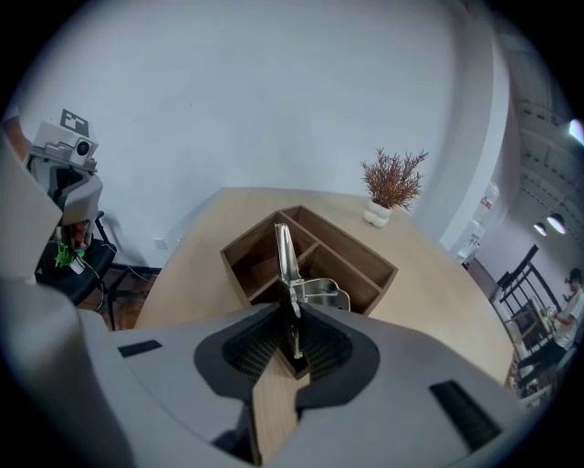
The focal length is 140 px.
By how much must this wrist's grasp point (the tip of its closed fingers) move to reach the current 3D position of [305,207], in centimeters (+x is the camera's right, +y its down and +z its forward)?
(2.7, -10.0, 13.6)

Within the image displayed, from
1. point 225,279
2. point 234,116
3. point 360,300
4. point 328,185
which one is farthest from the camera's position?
point 328,185

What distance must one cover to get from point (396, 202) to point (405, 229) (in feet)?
0.65

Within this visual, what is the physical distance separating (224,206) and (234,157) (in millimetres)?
233

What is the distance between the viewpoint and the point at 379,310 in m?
0.23

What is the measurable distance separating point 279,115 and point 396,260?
2.146 feet

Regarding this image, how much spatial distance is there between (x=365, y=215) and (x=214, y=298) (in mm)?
502

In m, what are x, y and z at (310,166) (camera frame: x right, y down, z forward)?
(0.074, -0.304, 0.582)

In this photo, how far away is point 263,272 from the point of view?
0.25 meters

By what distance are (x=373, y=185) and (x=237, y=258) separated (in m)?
0.45

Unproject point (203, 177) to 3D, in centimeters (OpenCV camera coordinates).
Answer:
(-41.4, -25.8, 53.8)

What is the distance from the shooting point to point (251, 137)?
1.572ft

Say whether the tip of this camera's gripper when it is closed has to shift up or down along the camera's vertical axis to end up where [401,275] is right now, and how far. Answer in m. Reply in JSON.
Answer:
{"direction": "down", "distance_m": 0.055}

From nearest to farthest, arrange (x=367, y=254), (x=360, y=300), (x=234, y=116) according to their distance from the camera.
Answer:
(x=360, y=300) → (x=367, y=254) → (x=234, y=116)

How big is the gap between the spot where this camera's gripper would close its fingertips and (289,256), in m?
0.04

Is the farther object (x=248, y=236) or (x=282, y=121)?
(x=282, y=121)

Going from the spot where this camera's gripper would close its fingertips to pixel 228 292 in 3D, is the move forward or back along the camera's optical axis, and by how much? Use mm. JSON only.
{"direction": "forward", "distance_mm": 115}

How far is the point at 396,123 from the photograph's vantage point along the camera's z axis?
464 millimetres

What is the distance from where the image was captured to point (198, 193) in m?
0.57

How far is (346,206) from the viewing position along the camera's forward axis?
56.7 cm

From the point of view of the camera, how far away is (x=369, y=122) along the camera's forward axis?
470mm

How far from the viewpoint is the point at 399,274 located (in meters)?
0.30

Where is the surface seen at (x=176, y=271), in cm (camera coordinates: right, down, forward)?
(-24.3, 7.8, 22.8)

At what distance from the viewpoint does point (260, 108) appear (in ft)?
1.36

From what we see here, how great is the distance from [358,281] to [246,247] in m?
0.17

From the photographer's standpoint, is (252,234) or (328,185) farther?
(328,185)

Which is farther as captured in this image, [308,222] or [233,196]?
[233,196]
